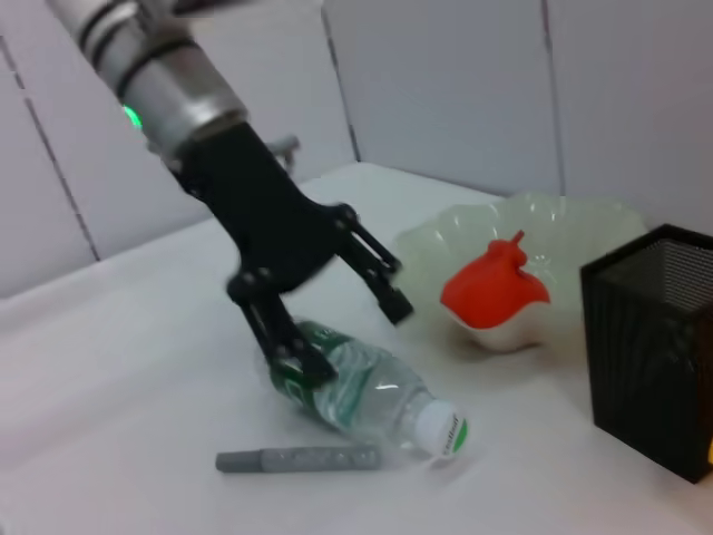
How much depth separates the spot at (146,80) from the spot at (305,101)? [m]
Approx. 0.588 m
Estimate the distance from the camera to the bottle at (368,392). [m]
Approx. 0.423 m
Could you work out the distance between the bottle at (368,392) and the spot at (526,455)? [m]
Approx. 0.103 m
